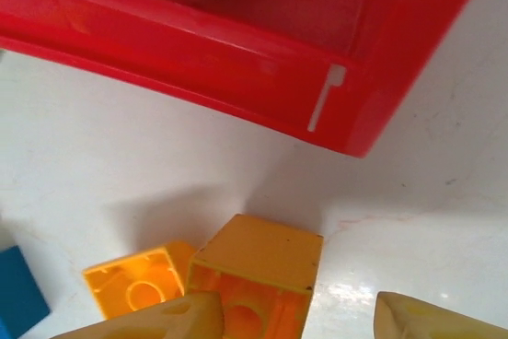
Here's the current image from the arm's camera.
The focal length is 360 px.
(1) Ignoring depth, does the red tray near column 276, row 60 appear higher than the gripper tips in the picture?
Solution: Yep
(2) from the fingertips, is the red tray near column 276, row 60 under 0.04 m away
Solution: Nope
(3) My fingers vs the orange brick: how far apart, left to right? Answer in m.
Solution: left by 0.010
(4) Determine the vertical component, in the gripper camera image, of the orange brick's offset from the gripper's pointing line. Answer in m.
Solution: up by 0.003
